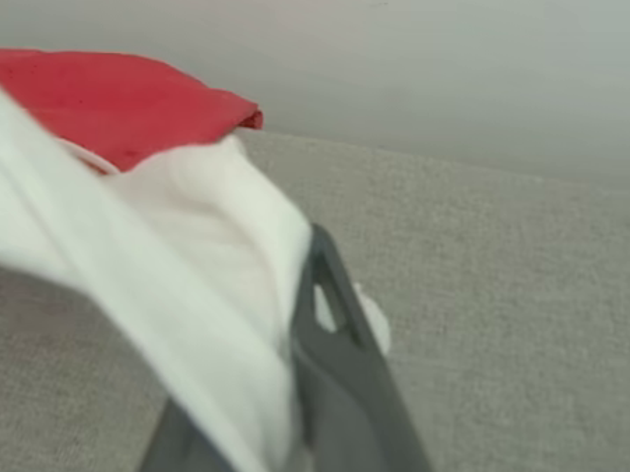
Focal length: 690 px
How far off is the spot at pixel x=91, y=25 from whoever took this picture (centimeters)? 44.4 cm.
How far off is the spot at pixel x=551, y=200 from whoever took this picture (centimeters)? 31.2 cm.
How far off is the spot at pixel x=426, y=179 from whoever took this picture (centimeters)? 31.4 cm.
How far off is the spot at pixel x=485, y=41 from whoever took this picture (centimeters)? 41.8 cm.
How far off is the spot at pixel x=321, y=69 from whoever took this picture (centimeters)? 45.1 cm.
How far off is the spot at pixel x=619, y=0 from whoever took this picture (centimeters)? 38.5 cm.
